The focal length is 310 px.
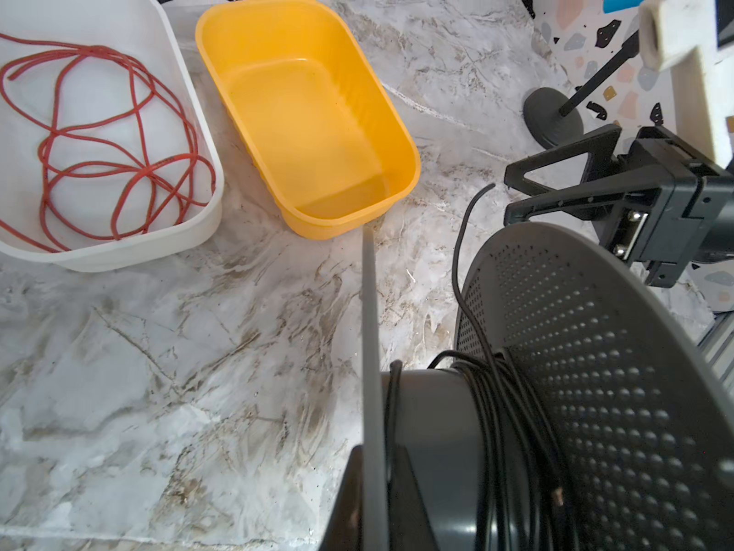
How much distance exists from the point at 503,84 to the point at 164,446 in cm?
63.9

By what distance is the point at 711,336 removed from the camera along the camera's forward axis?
497 mm

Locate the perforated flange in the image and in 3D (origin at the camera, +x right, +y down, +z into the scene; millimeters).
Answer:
(592,381), at (64, 28, 83)

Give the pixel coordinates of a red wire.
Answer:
(91, 143)

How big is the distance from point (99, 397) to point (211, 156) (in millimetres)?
211

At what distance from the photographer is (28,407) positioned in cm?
25.3

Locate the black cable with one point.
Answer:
[497, 405]

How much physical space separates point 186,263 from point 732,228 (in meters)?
0.41

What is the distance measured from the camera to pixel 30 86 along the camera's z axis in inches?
12.32

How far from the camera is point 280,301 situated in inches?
12.76

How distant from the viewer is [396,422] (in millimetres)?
107

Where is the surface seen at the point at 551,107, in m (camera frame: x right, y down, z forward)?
(0.308, -0.260, 0.510)

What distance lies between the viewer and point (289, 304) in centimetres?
32.6

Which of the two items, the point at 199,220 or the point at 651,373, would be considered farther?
the point at 199,220

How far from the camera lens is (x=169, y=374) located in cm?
28.2

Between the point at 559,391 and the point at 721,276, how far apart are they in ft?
2.42

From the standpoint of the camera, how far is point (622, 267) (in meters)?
0.08

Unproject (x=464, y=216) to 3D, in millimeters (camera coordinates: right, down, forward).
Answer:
(134, -74, 418)

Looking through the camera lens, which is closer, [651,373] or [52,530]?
[651,373]

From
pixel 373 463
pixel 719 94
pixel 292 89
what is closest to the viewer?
pixel 373 463
